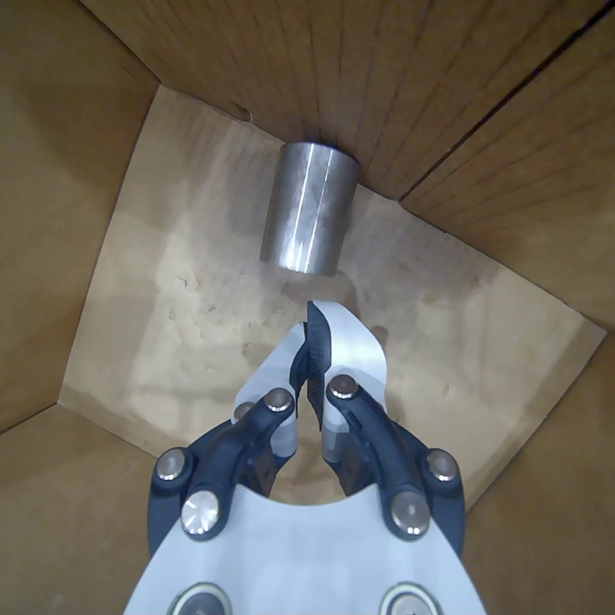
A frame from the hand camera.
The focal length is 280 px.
- the shiny metal cylinder, width
a. 0.9 cm b. 1.5 cm c. 2.3 cm d. 3.7 cm
- d
- How far does the shiny metal cylinder extend at its longest?
a. 1.1 cm b. 3.2 cm c. 1.9 cm d. 5.3 cm
- d
- Where along the depth axis is the shiny metal cylinder, counting from the camera?
a. 18.5 cm b. 11.8 cm c. 4.8 cm d. 7.5 cm
- b
